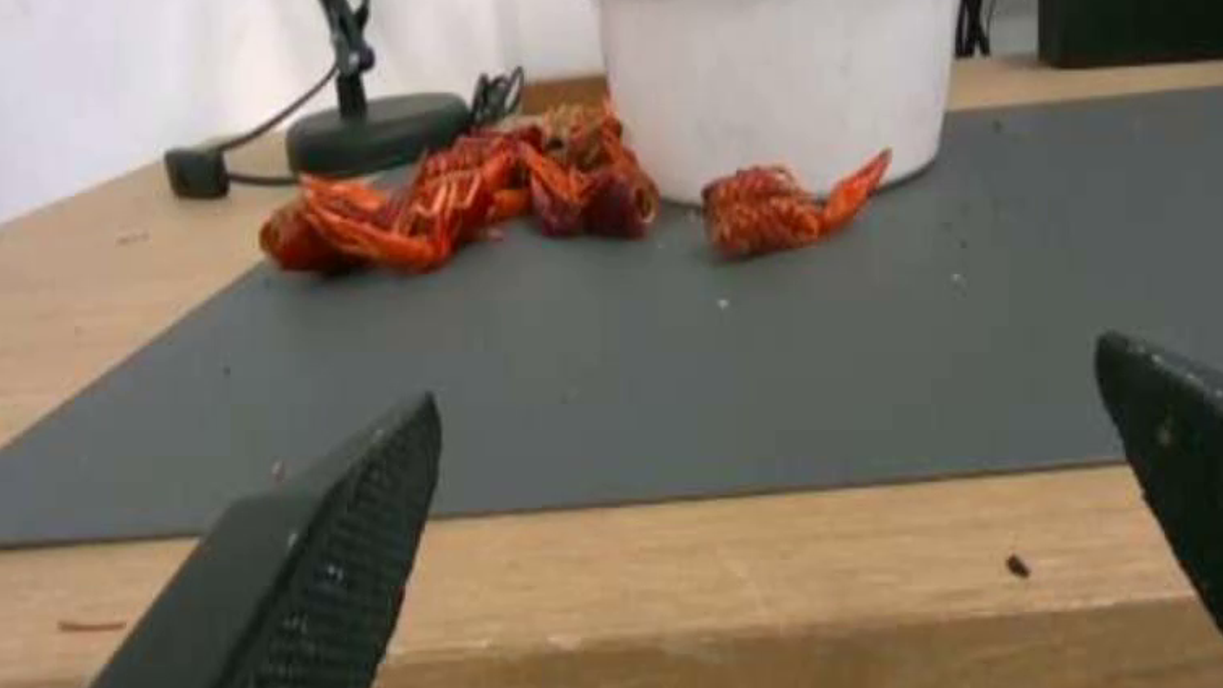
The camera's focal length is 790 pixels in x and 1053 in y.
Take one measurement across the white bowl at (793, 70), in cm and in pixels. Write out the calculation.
True span: about 18.3 cm
Edge pixels: (609, 89), (953, 54)
Apparent span = sqrt((953 - 609)^2 + (89 - 54)^2) = 346 px
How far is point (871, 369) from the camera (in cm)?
25.2
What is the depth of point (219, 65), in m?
0.790
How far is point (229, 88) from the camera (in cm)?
79.6
